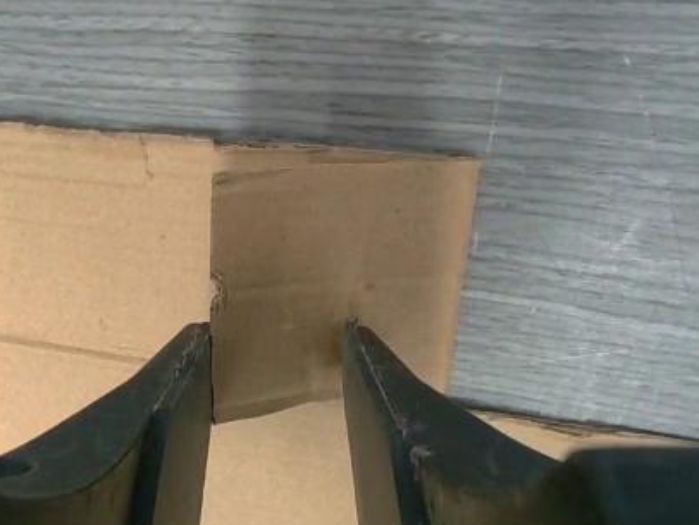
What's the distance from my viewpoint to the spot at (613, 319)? approx. 0.156 metres
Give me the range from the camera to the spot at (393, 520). approx. 0.077 metres
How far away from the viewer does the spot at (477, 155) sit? approx. 0.149 metres
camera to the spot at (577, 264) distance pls approx. 0.153 metres
